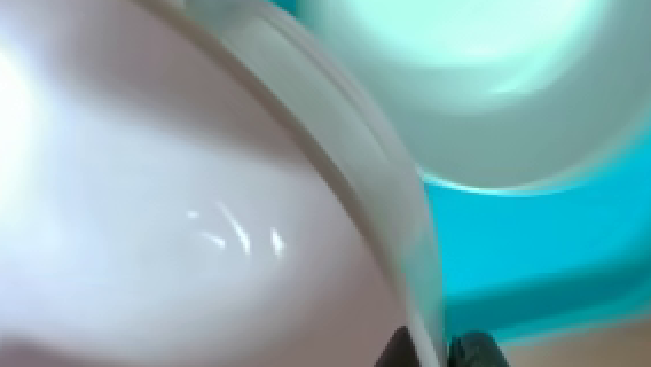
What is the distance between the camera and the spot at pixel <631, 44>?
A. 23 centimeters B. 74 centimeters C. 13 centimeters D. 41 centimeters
A.
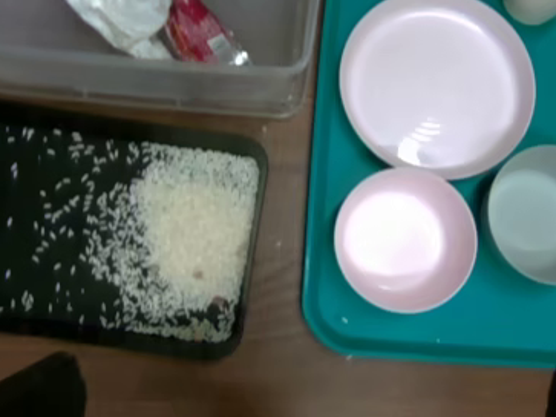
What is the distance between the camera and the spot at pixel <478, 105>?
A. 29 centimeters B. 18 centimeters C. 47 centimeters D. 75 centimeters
C.
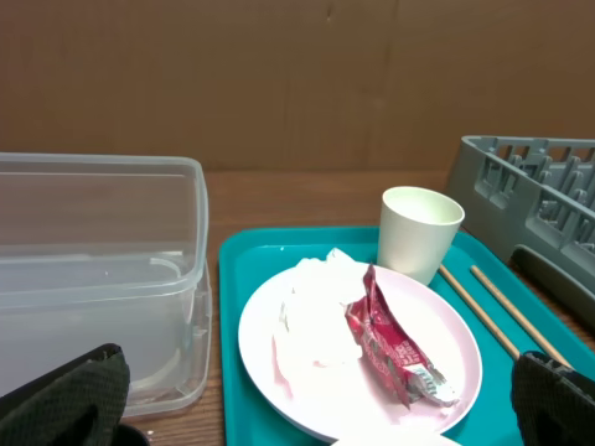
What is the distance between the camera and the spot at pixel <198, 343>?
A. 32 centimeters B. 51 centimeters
A.
